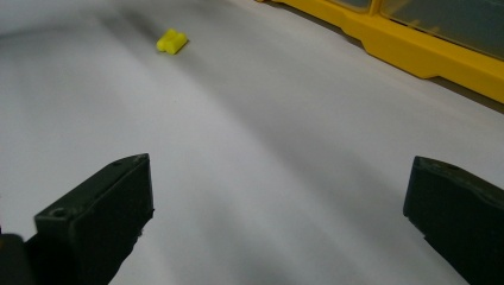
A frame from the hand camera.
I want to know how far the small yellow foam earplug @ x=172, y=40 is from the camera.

24.4 centimetres

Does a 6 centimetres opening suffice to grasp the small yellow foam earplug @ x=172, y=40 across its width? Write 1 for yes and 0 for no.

1

